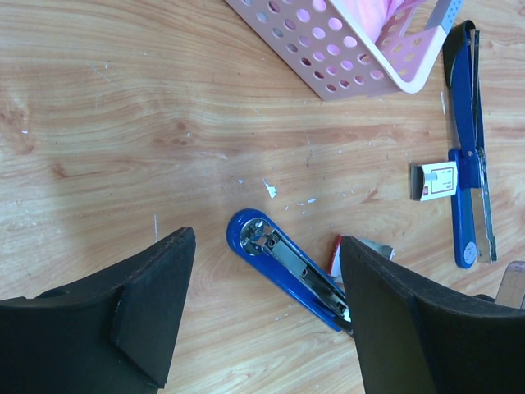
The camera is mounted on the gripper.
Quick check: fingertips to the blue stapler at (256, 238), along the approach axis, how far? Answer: 4.8 cm forward.
